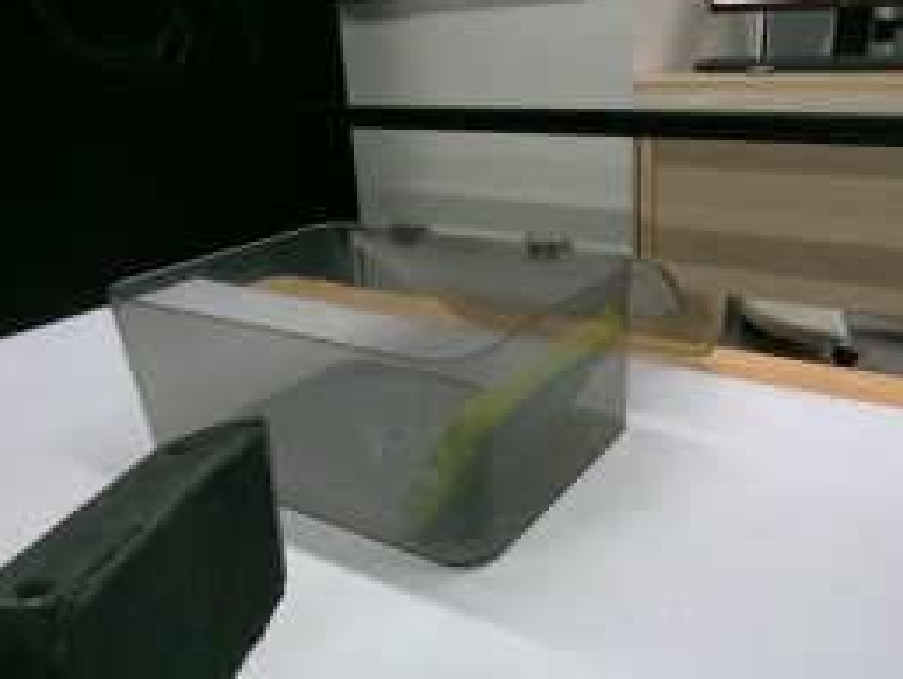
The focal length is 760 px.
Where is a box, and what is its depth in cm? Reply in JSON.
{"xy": [400, 393], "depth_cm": 29.6}
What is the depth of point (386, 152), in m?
1.809
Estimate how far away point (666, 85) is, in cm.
144.2
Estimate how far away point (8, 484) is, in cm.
40.3
